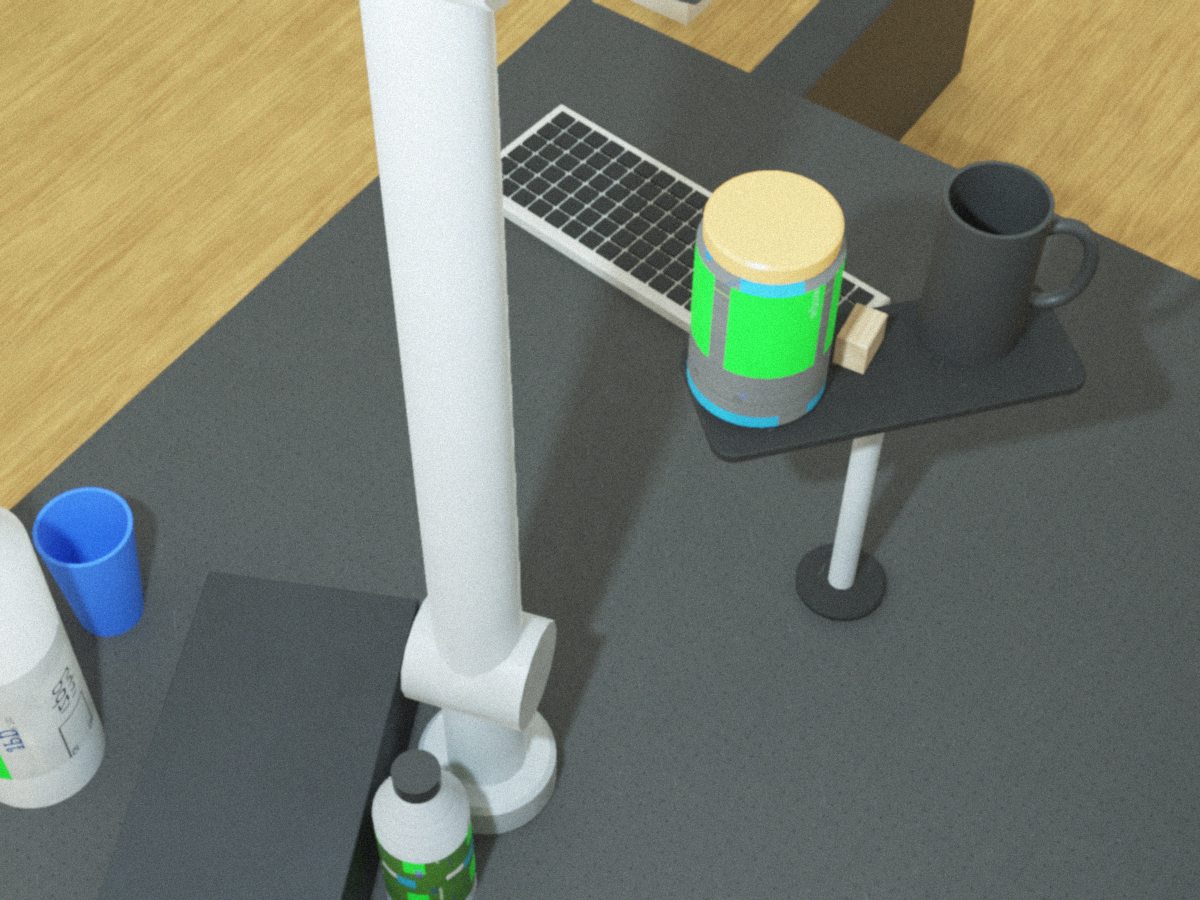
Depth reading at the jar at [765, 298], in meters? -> Roughly 1.09 m from the viewpoint.
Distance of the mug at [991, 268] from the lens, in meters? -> About 1.15 m.
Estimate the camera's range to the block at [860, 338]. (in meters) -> It's 1.20 m away.
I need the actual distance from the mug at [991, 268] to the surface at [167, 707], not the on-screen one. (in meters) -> Estimated: 0.59 m.
